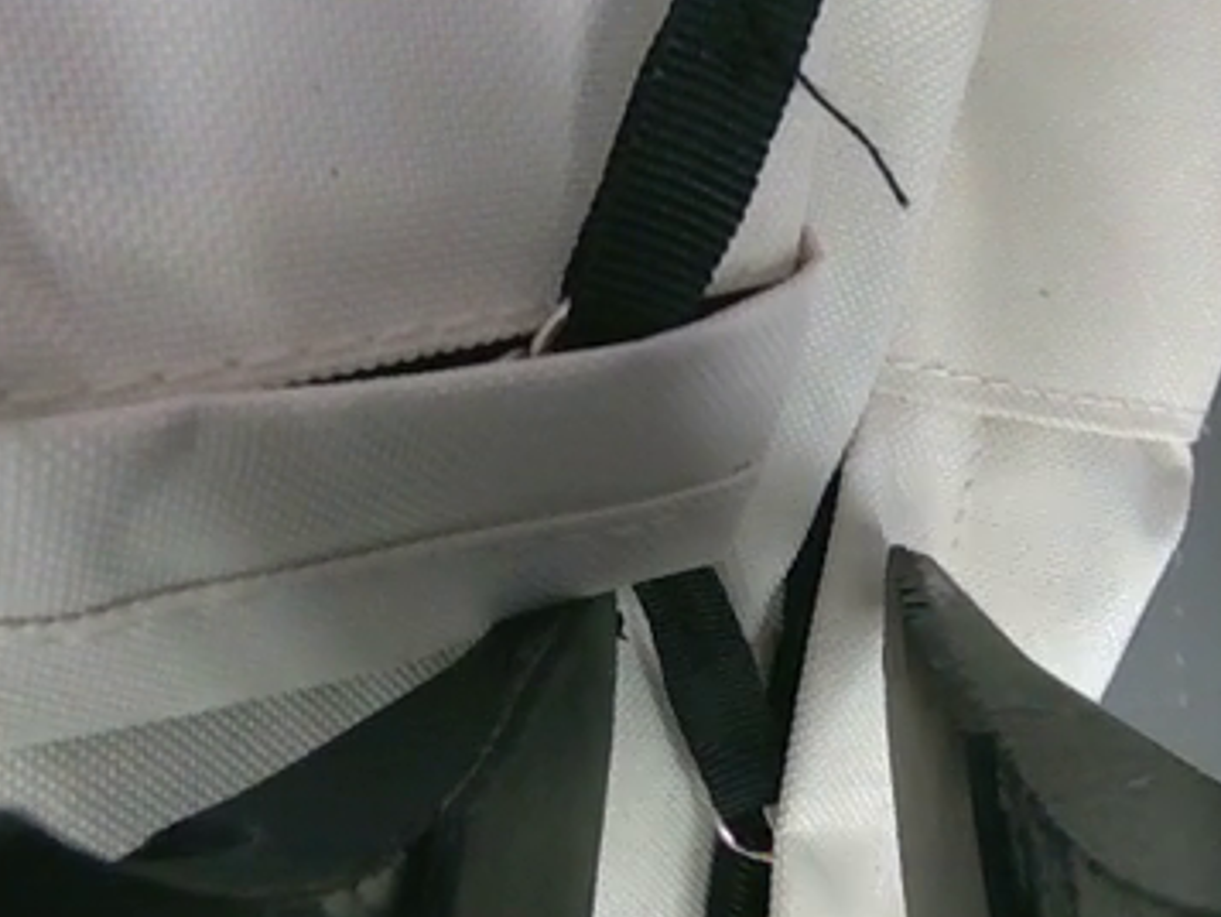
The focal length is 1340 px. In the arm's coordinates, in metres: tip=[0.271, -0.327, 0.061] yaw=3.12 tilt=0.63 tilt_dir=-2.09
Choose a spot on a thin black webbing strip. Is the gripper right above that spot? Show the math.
Thin black webbing strip: pixel (713, 744)
Going straight down, the gripper lands at: (744, 588)
Offset right in the picture: about -0.008 m
Offset up in the picture: about -0.012 m
Picture right, in the arm's axes = (cos(yaw), sin(yaw)) = (cos(3.12), sin(3.12)) = (-1.000, 0.022)
Picture up, in the arm's axes = (-sin(yaw), cos(yaw)) = (-0.022, -1.000)
Move = offset right * picture right + offset up * picture up = -0.008 * (-1.000, 0.022) + (-0.012) * (-0.022, -1.000) = (0.008, 0.012) m
Goal = tip + move = (0.271, -0.327) + (0.008, 0.012) = (0.279, -0.315) m
Distance to move = sqrt(0.008^2 + 0.012^2) = 0.014 m
Lined up (within 0.02 m)? 0.014 < 0.02, so yes
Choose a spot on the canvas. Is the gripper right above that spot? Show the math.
Canvas: pixel (241, 5)
Going straight down, the gripper lands at: (744, 588)
Offset right in the picture: about -0.044 m
Offset up in the picture: about 0.064 m
Picture right, in the arm's axes = (cos(yaw), sin(yaw)) = (cos(3.12), sin(3.12)) = (-1.000, 0.022)
Picture up, in the arm's axes = (-sin(yaw), cos(yaw)) = (-0.022, -1.000)
Move = offset right * picture right + offset up * picture up = -0.044 * (-1.000, 0.022) + 0.064 * (-0.022, -1.000) = (0.043, -0.065) m
Goal = tip + move = (0.271, -0.327) + (0.043, -0.065) = (0.314, -0.392) m
Distance to move = sqrt(0.043^2 + (-0.065)^2) = 0.078 m
Lined up (within 0.02 m)? 0.078 >= 0.02, so no
